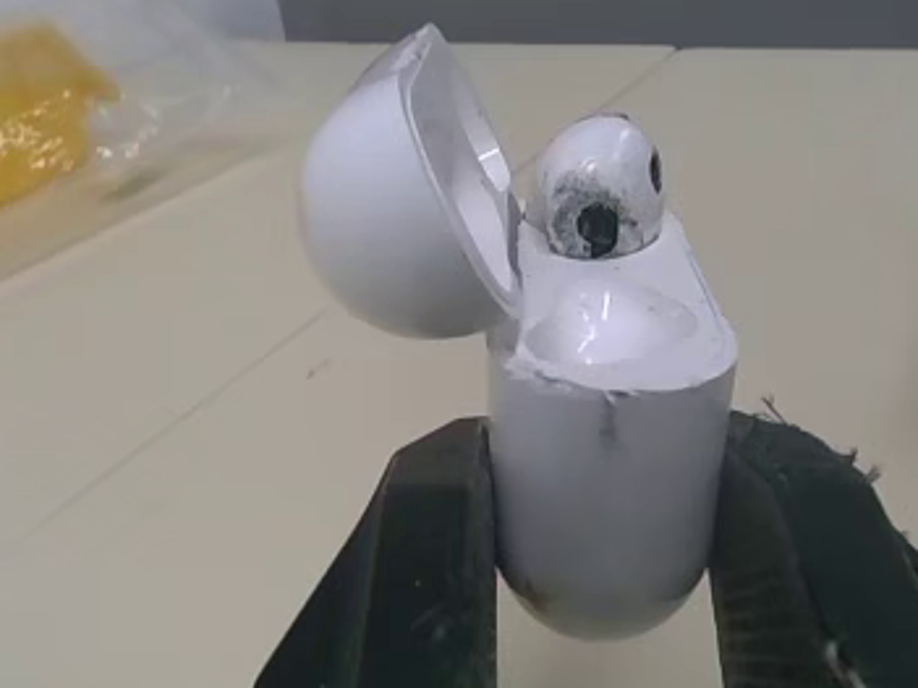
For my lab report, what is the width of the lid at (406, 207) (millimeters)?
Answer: 18 mm
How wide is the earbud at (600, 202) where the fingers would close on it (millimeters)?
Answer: 10 mm
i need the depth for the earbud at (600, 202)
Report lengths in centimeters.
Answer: 8.0 cm
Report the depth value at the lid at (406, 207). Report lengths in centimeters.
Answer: 7.5 cm
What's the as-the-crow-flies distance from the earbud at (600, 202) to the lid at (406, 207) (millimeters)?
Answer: 16 mm
